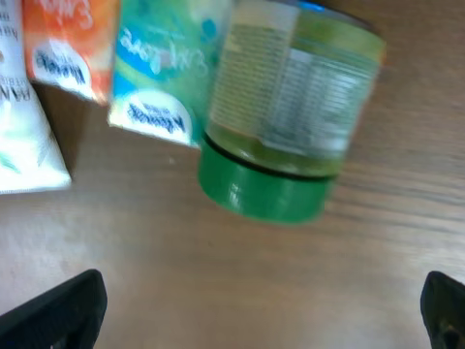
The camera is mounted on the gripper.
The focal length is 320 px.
With the gripper as reference, the teal packet near [167, 68] sits to the left.
I need to move sideways to line up with the orange packet near [64, 40], and the move is 95 millimetres to the left.
The side-to-side move that centers the gripper on the green-lidded jar near [287, 108] is 10 millimetres to the right.
In this image, the depth of the green-lidded jar near [287, 108] is roughly 116 millimetres.
To face the green-lidded jar near [287, 108] head-on, the arm should shift in its camera frame up.
